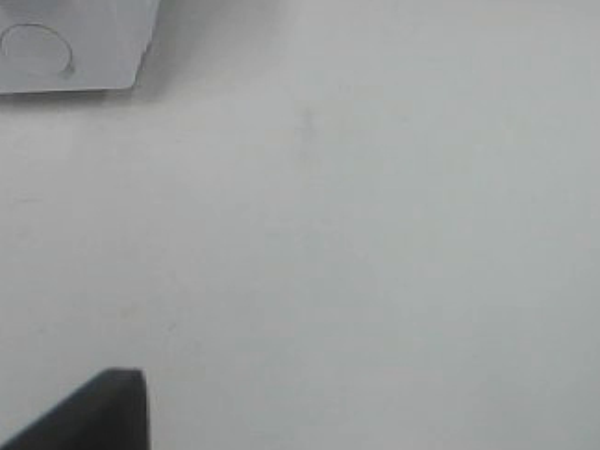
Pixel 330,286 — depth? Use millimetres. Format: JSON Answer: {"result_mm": 438}
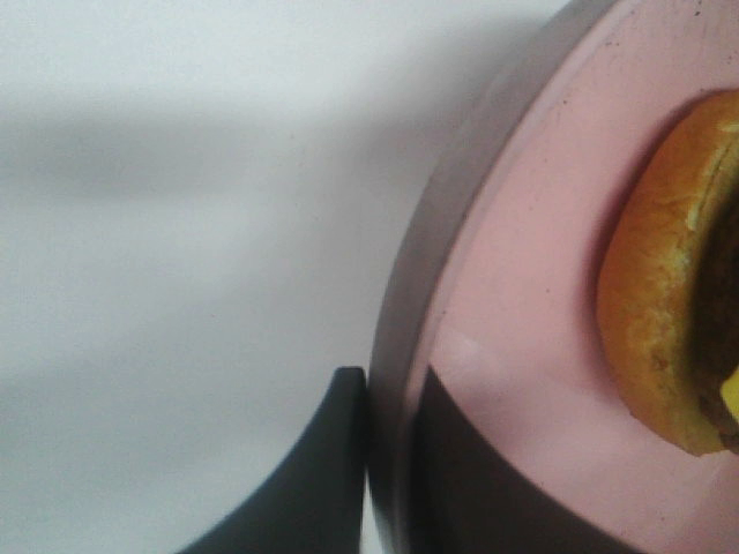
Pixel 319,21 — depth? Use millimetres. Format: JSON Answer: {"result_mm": 178}
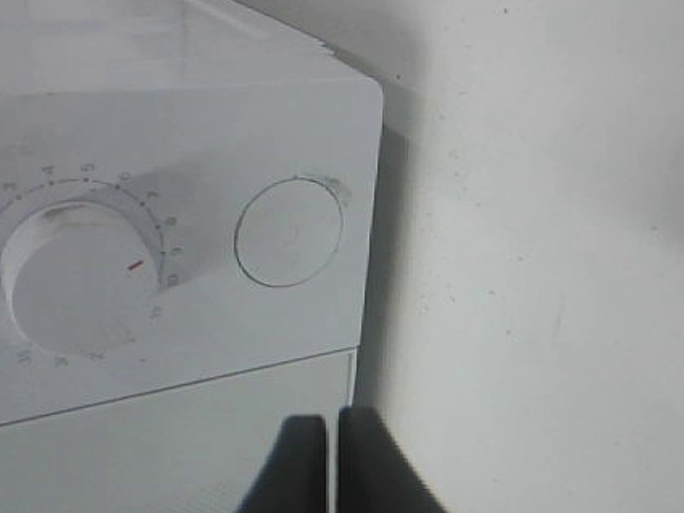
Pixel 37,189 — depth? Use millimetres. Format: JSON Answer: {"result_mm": 199}
